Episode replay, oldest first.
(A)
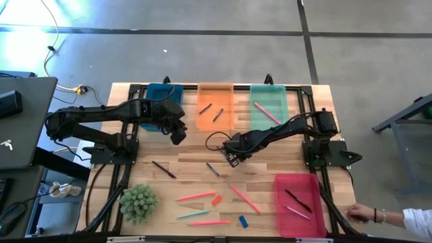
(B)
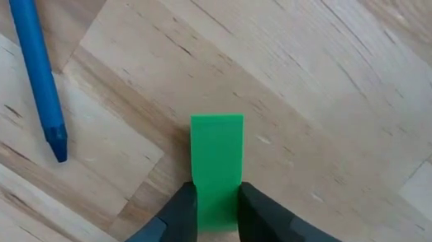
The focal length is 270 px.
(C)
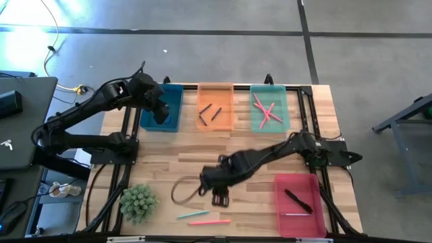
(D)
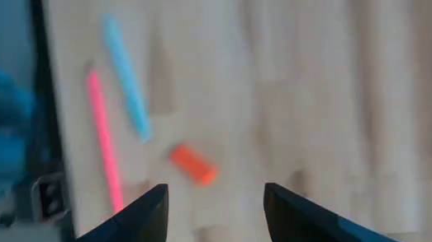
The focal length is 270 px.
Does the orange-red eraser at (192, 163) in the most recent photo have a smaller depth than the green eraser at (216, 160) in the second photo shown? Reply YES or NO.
NO
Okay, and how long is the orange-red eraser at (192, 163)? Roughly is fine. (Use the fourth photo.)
approx. 2 inches
